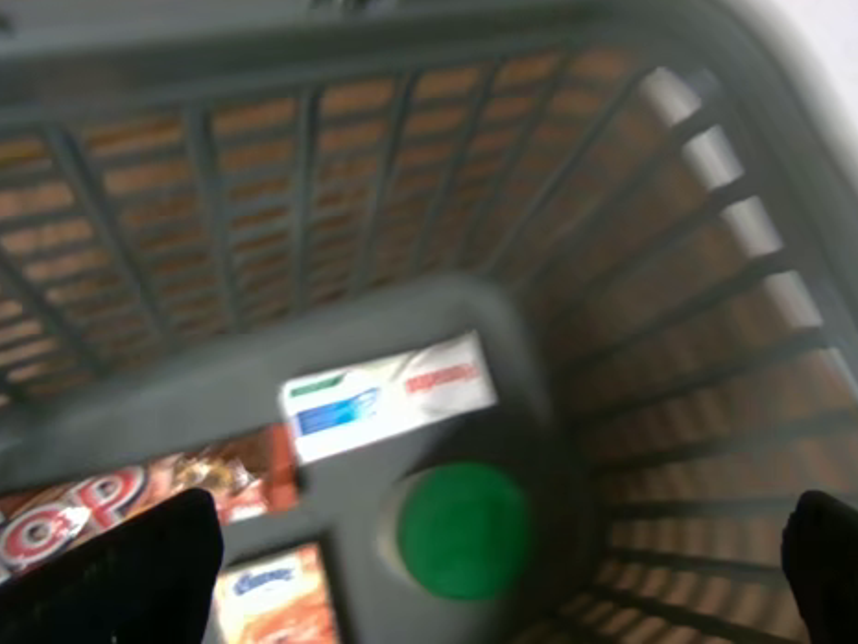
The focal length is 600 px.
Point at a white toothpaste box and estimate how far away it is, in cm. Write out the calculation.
Pixel: (353, 405)
Opposite edges: (288, 424), (486, 366)
Size in pixels = √((486 - 288)² + (424 - 366)²) = 206 px
Real size ≈ 12.5 cm
Distance from the camera = focal length × real size / size in pixels = 600 × 12.5 / 206 = 36.4 cm
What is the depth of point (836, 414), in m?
0.231
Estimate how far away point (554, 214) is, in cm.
33.8
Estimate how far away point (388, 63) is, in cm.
20.7
